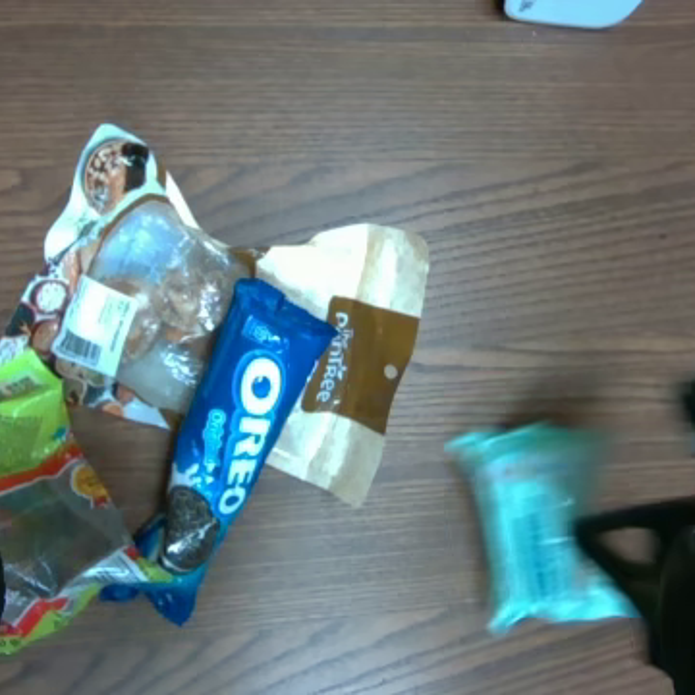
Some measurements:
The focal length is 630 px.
Is the packet seen at <528, 464> to the gripper's left or to its right? Use a full sentence. To center on the packet seen at <528, 464>, the arm must translate right.
How far must the end effector move forward until its tips are level with the packet seen at <528, 464>? Use a full sentence. Along the tool axis, the packet seen at <528, 464> sits beyond the tool tip by 9.6 inches.
